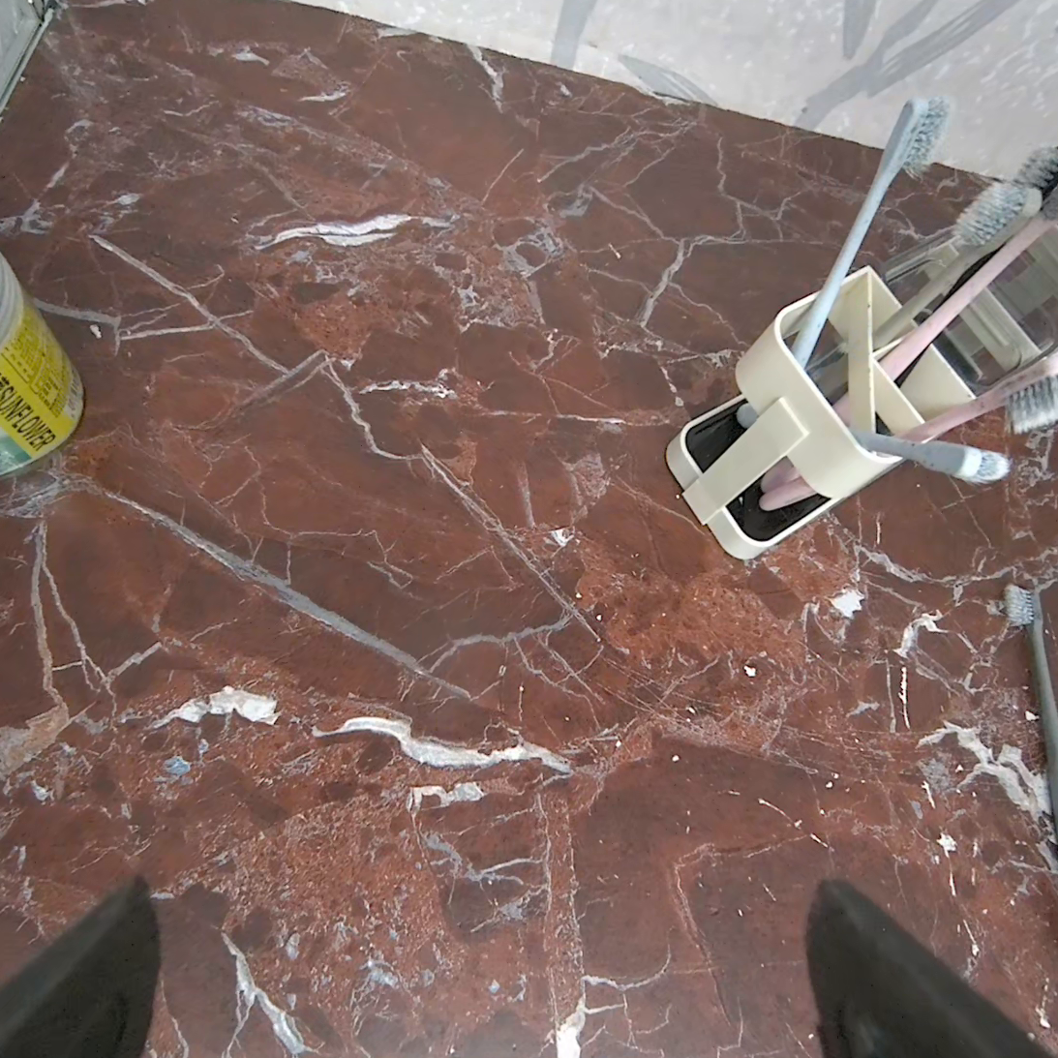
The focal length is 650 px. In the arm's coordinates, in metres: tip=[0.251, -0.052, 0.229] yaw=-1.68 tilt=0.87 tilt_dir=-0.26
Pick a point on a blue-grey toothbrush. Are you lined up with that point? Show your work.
Blue-grey toothbrush: pixel (1022, 603)
Going straight down, the gripper lands at: (396, 860)
Offset right in the image ≈ 0.367 m
Offset up in the image ≈ 0.129 m
Image right, in the arm's axes = (cos(yaw), sin(yaw)) = (cos(-1.68), sin(-1.68)) = (-0.109, -0.994)
Image up, in the arm's axes = (-sin(yaw), cos(yaw)) = (0.994, -0.109)
Move = offset right × image right + offset up × image up = 0.367 × (-0.109, -0.994) + 0.129 × (0.994, -0.109) = (0.088, -0.379) m
Target = tip + move = (0.251, -0.052) + (0.088, -0.379) = (0.339, -0.431) m
Length of the move = √(0.088² + (-0.379)²) = 0.389 m
Lined up (within 0.02 m)? 0.389 ≥ 0.02, so no
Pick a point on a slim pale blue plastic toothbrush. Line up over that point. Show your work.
Slim pale blue plastic toothbrush: pixel (913, 131)
Going straight down, the gripper lands at: (396, 860)
Offset right in the image ≈ 0.175 m
Offset up in the image ≈ 0.241 m
Image right, in the arm's axes = (cos(yaw), sin(yaw)) = (cos(-1.68), sin(-1.68)) = (-0.109, -0.994)
Image up, in the arm's axes = (-sin(yaw), cos(yaw)) = (0.994, -0.109)
Move = offset right × image right + offset up × image up = 0.175 × (-0.109, -0.994) + 0.241 × (0.994, -0.109) = (0.220, -0.200) m
Target = tip + move = (0.251, -0.052) + (0.220, -0.200) = (0.471, -0.252) m
Length of the move = √(0.220² + (-0.200)²) = 0.297 m
Lined up already (within 0.02 m)? 0.297 ≥ 0.02, so no
